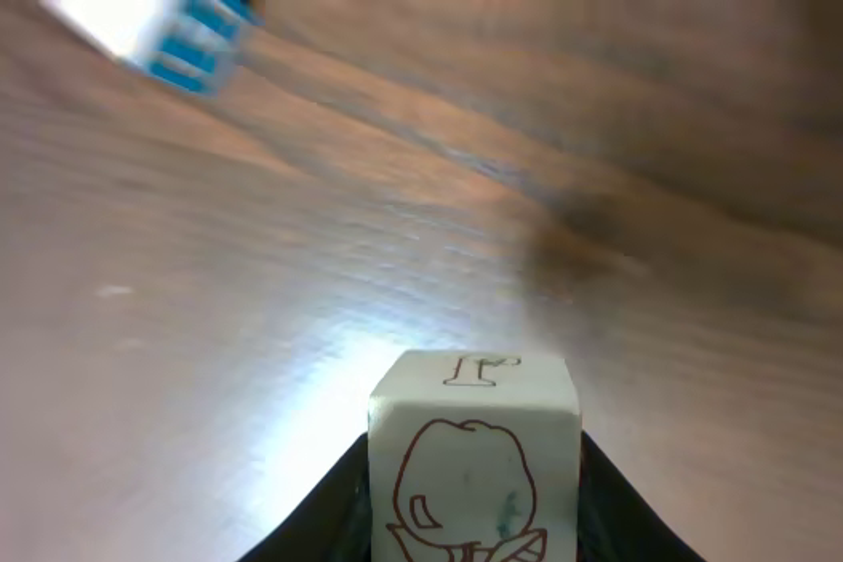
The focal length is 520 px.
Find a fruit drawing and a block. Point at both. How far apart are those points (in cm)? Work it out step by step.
Fruit drawing: at (464, 498), depth ~ 7.5 cm
Block: at (475, 410), depth ~ 7.4 cm
Difference across the image ~ 1.3 cm
Depth difference = 7.5 - 7.4 = 0.1 cm
Total distance = sqrt(difference across the image**2 + depth difference**2) = sqrt(1.3**2 + 0.1**2) = 1.3 cm
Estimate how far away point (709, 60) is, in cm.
13.3
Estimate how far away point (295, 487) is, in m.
0.167
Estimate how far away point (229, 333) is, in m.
0.164
